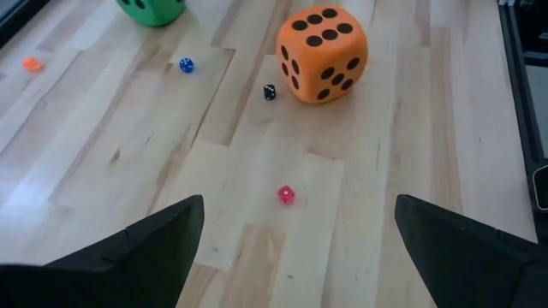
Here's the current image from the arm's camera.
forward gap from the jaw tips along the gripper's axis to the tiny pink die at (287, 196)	15.0 centimetres
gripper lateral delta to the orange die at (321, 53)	3.4 centimetres to the right
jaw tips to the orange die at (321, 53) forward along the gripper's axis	20.0 centimetres
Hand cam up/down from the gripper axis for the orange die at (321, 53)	up
